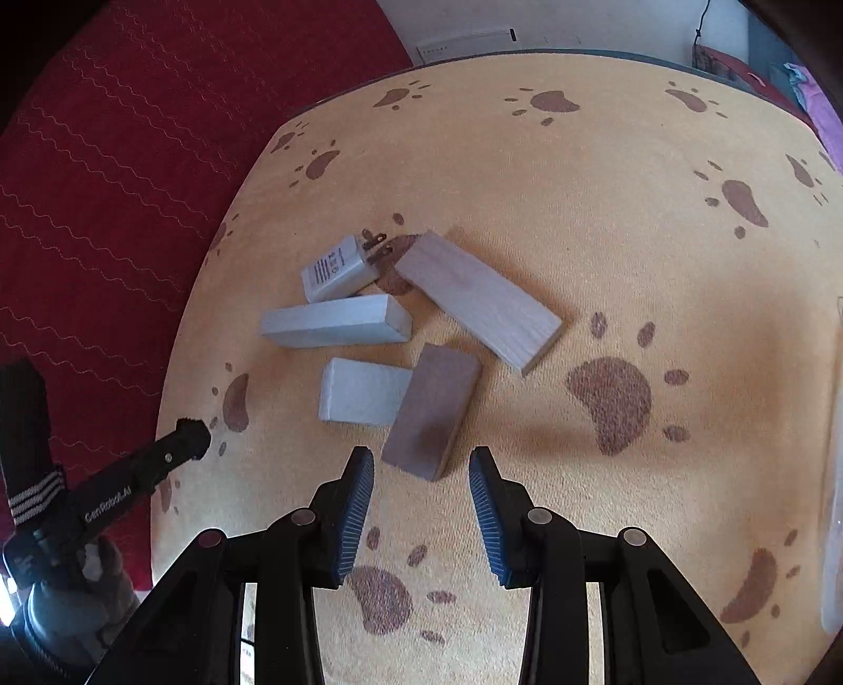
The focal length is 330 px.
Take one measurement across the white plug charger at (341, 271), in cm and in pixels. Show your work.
Physical size ~ 4.8 cm
Edge pixels: (305, 295), (372, 251)
Size in the image = sqrt((372 - 305)**2 + (295 - 251)**2) = 80 px
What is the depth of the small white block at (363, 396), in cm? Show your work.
Physical size ~ 3.0 cm
Edge pixels: (359, 424), (369, 362)
Size in the image = sqrt((369 - 359)**2 + (424 - 362)**2) = 63 px
Depth = focal length * physical size / size in the image = 330 * 3.0 / 63 = 15.7 cm
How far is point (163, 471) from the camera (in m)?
0.146
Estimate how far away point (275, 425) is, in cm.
19.5
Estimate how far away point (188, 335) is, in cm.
27.3
